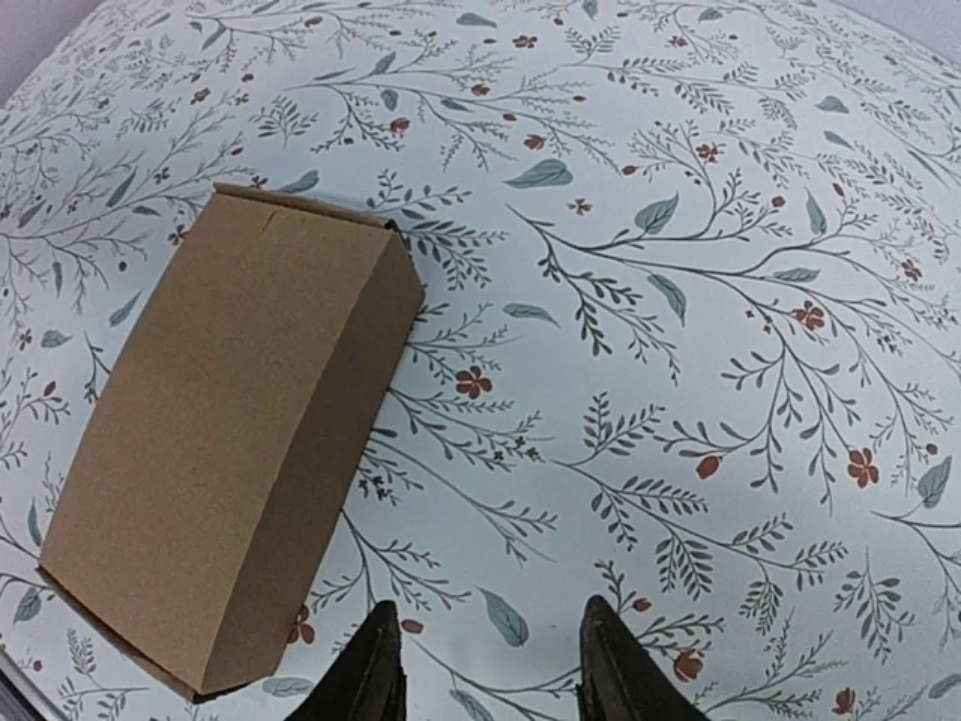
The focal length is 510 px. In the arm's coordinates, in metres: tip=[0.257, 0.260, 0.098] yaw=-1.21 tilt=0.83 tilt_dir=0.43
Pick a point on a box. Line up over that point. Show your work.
Box: pixel (191, 526)
Going straight down, the gripper lands at: (505, 593)
Gap right in the image ~ -0.098 m
Gap up in the image ~ 0.019 m
Image right, in the arm's axes = (cos(yaw), sin(yaw)) = (cos(-1.21), sin(-1.21)) = (0.353, -0.936)
Image up, in the arm's axes = (-sin(yaw), cos(yaw)) = (0.936, 0.353)
Move = gap right * image right + gap up * image up = -0.098 * (0.353, -0.936) + 0.019 * (0.936, 0.353) = (-0.017, 0.098) m
New position = tip + move = (0.257, 0.260) + (-0.017, 0.098) = (0.240, 0.358) m
Length of the move = sqrt((-0.017)**2 + 0.098**2) = 0.099 m
Lined up to begin with (within 0.02 m)? 0.099 >= 0.02, so no
